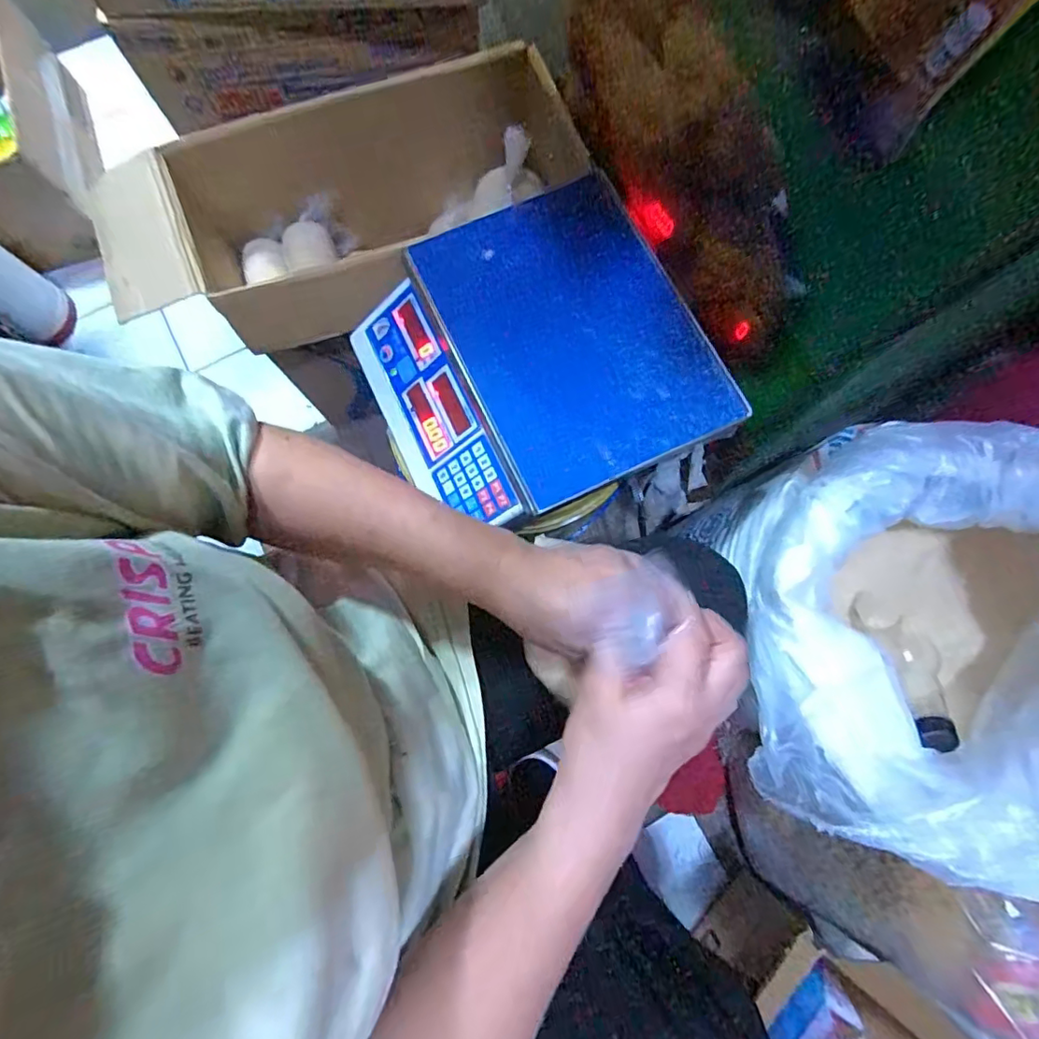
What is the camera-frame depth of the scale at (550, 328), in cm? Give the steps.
Edges: (387, 430), (683, 300)
True size parallel to the image plane ≈ 32.2 cm
Size in pixels = √((683 - 387)² + (430 - 300)²) = 323 px
Focal length ≈ 540 px
Distance from the camera = focal length × true size / size in pixels = 540 × 32.2 / 323 = 53.8 cm
